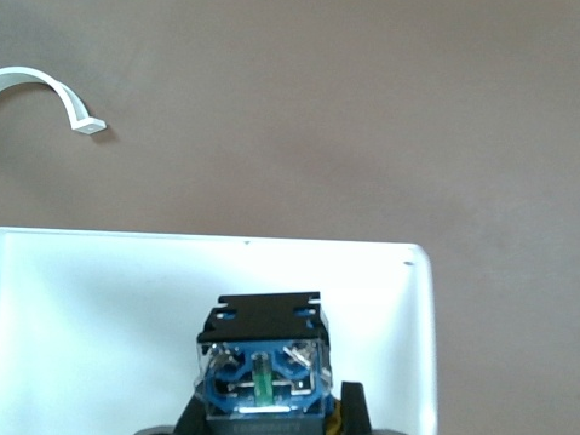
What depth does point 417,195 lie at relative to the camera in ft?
1.526

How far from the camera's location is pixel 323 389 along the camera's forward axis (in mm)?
126

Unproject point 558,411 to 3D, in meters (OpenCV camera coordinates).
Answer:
(0.255, 0.184, 0.421)

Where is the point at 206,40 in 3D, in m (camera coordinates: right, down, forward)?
(-0.090, -0.192, 0.522)

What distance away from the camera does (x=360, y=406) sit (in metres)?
0.136

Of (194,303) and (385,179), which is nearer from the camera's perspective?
(194,303)

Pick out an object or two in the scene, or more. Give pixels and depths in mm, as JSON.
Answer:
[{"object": "yellow button", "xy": [264, 382], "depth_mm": 126}]

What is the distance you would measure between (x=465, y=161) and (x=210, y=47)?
297mm

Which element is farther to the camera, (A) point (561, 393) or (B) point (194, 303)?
(A) point (561, 393)

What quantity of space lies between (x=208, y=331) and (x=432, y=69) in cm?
42.5

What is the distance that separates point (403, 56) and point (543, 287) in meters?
0.270

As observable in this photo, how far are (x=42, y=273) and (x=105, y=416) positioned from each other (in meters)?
0.096

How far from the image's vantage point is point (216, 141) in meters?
0.507

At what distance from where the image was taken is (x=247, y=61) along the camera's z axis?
0.511 metres

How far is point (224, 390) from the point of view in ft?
0.426

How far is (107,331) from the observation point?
0.289 metres

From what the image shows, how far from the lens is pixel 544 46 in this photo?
1.513ft

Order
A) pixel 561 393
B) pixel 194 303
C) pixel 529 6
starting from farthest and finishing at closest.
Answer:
pixel 529 6
pixel 561 393
pixel 194 303
